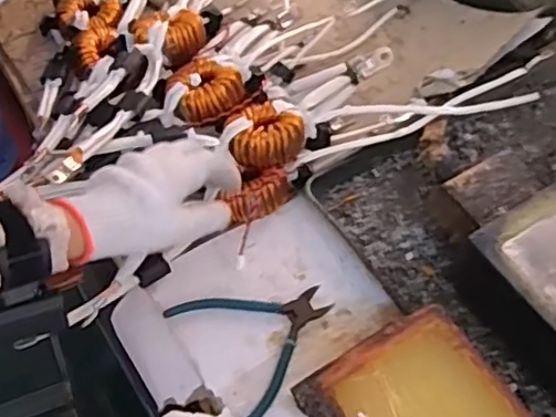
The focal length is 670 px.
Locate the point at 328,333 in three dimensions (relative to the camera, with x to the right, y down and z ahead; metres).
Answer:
(0.045, 0.113, 0.621)

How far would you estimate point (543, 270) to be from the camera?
59.6 cm

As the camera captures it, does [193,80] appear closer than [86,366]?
Yes

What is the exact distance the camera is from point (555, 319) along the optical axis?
0.570 metres

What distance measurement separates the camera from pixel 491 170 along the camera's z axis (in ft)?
2.181

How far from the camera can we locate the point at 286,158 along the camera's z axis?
0.670 meters

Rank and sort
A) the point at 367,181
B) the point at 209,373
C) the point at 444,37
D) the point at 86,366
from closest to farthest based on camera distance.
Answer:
the point at 209,373
the point at 367,181
the point at 444,37
the point at 86,366

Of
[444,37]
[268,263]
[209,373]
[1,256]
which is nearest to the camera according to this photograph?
[1,256]

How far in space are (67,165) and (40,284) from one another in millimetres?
150

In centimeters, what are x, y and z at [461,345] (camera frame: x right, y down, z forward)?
(14.7, 11.1, 56.8)

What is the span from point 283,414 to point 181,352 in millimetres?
103

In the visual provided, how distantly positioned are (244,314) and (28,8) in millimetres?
499

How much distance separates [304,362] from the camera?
0.599 meters

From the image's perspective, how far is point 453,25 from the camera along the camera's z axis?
2.919 ft

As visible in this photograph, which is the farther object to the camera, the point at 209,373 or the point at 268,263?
the point at 268,263

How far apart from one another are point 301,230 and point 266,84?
0.182 meters

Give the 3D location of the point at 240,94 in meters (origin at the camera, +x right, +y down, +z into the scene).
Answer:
(-0.040, -0.119, 0.698)

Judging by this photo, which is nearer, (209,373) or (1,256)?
(1,256)

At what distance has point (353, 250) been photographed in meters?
0.672

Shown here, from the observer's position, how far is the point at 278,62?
76.6 centimetres

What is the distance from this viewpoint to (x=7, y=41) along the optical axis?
798 mm

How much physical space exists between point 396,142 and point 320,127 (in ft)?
0.287

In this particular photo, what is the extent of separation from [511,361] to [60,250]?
16.35 inches
